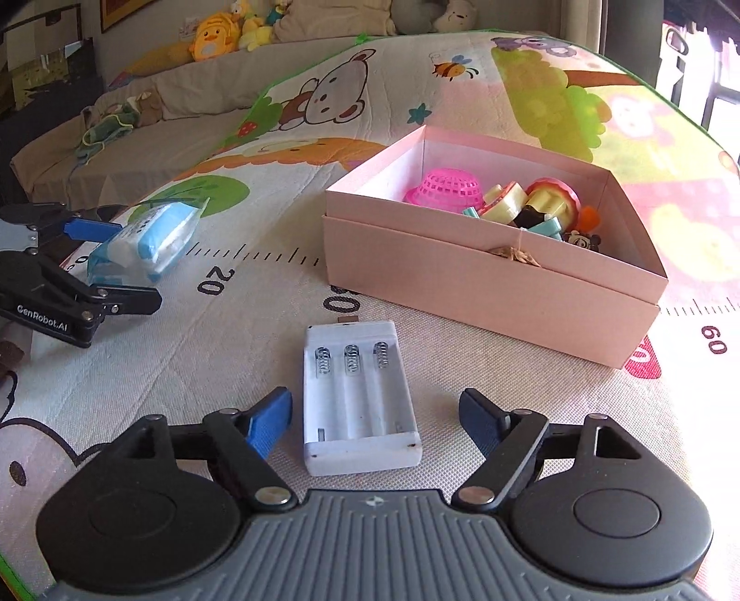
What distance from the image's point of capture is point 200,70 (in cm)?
112.2

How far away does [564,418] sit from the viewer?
0.15 metres

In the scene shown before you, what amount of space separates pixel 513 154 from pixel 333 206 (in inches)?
8.32

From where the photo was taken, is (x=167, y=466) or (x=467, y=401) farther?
(x=467, y=401)

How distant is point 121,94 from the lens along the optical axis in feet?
4.07

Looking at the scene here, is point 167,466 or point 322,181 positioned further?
point 322,181

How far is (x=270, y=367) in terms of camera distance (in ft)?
0.59

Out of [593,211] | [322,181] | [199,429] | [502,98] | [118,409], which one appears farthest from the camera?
[502,98]

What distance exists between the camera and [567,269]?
0.15 meters

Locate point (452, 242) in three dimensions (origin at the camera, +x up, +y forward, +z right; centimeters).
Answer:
(3.5, 17.1, 4.0)

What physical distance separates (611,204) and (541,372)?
0.18m

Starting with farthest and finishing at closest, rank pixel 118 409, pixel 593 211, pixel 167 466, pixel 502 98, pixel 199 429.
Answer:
pixel 502 98
pixel 593 211
pixel 118 409
pixel 199 429
pixel 167 466

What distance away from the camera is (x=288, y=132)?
0.65 m

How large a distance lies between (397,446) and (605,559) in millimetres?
99

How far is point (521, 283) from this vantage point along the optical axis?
0.17m

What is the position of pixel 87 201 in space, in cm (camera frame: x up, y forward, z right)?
(43.0, 93.9, -111.5)

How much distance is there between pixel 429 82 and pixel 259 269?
0.47 metres

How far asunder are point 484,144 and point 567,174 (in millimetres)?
87

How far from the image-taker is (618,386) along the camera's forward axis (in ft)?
0.54

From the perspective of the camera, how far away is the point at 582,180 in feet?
0.89

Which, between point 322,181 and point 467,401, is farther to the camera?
point 322,181

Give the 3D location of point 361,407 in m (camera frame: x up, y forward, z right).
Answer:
(-0.041, 0.146, -0.006)

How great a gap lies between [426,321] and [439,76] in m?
0.49
